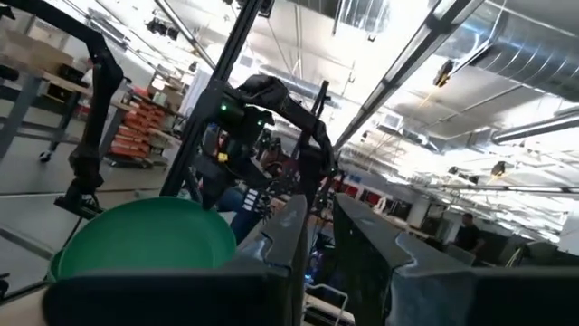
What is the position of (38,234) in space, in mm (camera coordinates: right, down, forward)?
(-1825, 539, 2143)

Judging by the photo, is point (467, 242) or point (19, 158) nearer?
point (19, 158)

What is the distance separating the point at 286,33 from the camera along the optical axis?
4.376 metres

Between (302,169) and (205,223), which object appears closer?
(205,223)

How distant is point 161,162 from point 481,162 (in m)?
5.692

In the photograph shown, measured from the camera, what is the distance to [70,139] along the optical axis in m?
3.271

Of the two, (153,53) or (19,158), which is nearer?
(19,158)

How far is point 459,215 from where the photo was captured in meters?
5.068

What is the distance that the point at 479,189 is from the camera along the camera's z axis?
519.5 cm

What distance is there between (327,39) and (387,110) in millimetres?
1874

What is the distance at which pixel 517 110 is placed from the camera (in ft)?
12.681

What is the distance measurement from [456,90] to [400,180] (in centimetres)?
194.7

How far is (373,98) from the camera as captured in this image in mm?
3697

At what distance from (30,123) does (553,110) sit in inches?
233.43

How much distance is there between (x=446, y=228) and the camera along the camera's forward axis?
16.519ft

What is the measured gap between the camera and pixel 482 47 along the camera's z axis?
2.493 m

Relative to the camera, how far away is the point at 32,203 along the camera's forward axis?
8.284 ft

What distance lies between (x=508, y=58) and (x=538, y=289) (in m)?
3.238

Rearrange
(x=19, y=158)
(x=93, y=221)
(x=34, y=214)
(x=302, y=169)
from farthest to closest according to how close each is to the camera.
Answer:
1. (x=19, y=158)
2. (x=34, y=214)
3. (x=302, y=169)
4. (x=93, y=221)

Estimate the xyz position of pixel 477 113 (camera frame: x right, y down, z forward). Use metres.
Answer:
(2.787, -0.689, 4.315)

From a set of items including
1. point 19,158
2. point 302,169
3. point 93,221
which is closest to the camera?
point 93,221

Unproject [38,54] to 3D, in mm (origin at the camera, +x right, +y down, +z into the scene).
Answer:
(-2092, -885, 2458)

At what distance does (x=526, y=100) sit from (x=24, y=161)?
5.893m
